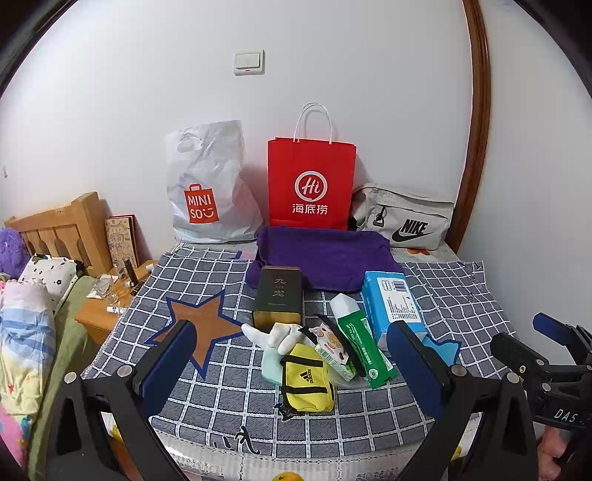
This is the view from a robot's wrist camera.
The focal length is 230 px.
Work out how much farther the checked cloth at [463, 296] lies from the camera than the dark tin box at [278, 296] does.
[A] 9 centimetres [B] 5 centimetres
[A]
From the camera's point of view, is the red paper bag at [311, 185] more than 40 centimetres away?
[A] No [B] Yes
[B]
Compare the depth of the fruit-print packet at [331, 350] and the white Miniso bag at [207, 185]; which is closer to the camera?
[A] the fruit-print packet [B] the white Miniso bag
[A]
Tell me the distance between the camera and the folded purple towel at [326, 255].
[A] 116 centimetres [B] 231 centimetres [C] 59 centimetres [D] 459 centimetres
[C]
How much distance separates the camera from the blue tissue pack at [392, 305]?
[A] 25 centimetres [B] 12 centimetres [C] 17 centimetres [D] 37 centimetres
[D]
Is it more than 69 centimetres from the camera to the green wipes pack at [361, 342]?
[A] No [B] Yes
[A]
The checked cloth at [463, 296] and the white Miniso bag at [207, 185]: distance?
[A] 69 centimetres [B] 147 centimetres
[A]
